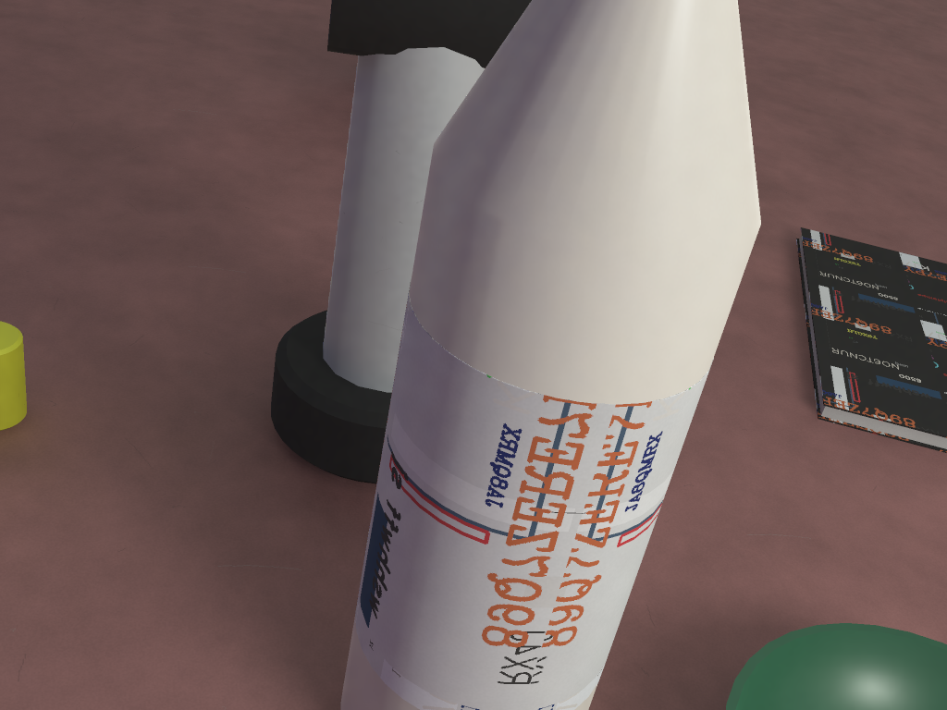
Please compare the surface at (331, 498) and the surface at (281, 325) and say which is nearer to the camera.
Looks like the surface at (331, 498).
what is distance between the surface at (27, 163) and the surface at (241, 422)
Just about 0.266 metres.
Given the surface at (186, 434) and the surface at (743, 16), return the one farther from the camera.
The surface at (743, 16) is farther.
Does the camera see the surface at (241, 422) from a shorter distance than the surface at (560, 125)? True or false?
false
